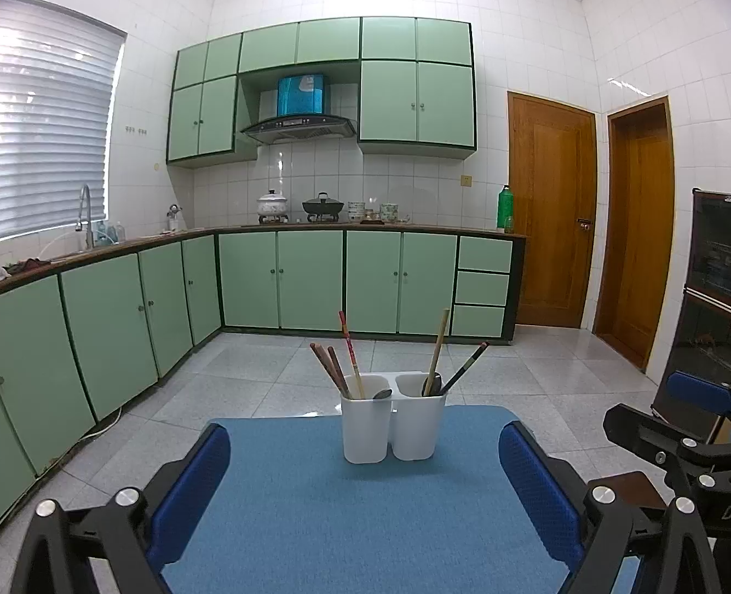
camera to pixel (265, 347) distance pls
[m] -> 2.04 m
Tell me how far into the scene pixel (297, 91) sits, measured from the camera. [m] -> 2.04 m
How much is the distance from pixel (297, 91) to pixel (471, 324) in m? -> 2.02 m
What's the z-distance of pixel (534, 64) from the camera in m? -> 1.99 m
